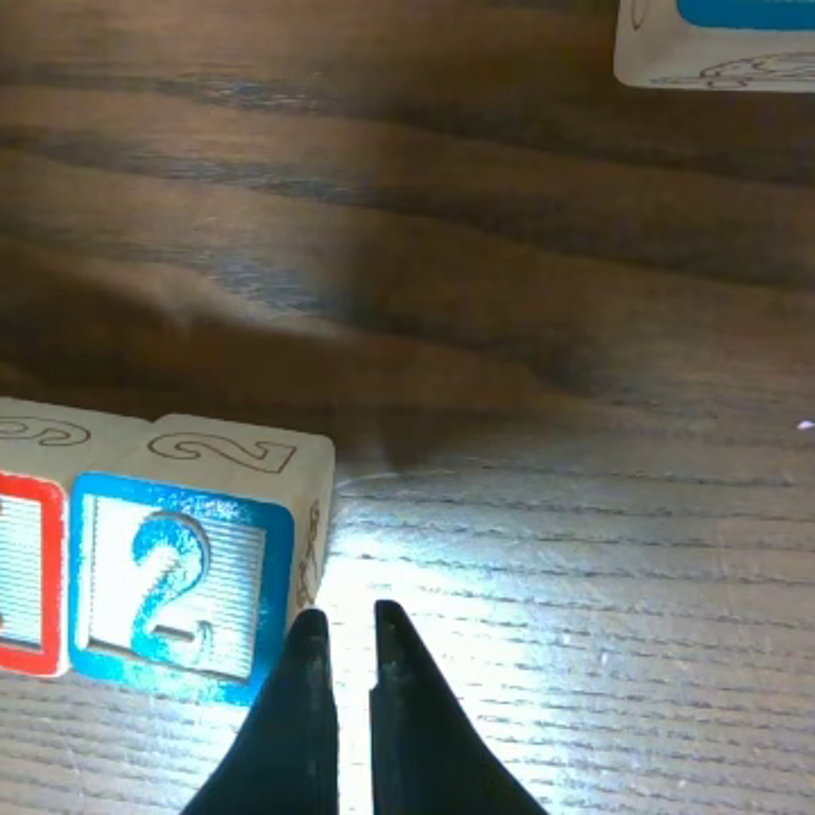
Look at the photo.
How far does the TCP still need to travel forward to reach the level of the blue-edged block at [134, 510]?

0.6 cm.

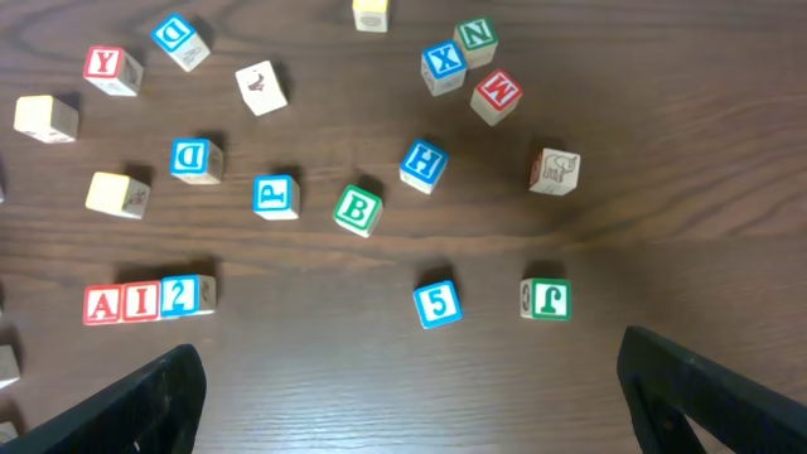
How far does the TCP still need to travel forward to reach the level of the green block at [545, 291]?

19.1 cm.

